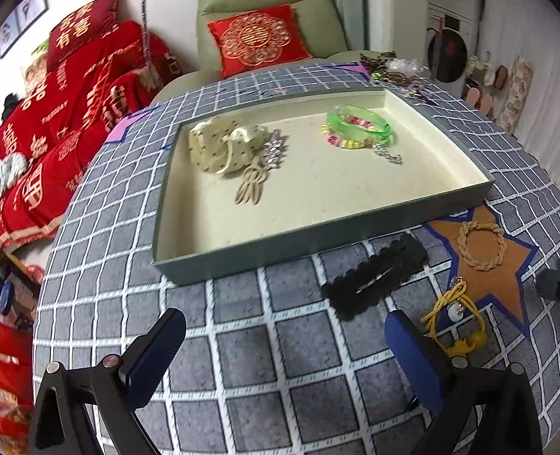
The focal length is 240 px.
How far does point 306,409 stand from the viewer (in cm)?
10.6

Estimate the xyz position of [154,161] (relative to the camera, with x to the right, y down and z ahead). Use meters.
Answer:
(-0.171, -0.093, 0.285)

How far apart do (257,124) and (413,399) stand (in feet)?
1.07

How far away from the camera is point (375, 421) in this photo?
94 millimetres

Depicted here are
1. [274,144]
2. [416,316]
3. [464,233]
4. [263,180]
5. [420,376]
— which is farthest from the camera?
[274,144]

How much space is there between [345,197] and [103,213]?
278 millimetres

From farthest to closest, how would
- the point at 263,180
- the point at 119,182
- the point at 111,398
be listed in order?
the point at 119,182, the point at 263,180, the point at 111,398

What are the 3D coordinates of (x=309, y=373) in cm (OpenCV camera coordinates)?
(1.7, 8.5, 12.0)

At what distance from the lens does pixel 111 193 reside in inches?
10.26

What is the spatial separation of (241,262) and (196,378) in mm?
84

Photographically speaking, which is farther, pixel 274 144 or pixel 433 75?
pixel 433 75

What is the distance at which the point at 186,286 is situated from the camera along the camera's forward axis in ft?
0.54

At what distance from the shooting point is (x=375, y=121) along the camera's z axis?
256 mm

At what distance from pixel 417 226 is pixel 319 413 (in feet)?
0.51

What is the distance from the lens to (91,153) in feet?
2.63

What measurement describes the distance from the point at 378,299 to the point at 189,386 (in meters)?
0.14

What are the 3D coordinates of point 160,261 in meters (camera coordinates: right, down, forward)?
(-0.077, 0.021, 0.139)

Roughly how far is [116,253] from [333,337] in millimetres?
208

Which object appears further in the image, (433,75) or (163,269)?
(433,75)

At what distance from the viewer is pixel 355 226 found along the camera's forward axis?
5.95 inches

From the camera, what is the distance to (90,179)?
0.981ft

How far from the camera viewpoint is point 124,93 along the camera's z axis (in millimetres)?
684

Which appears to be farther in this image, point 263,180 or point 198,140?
point 263,180
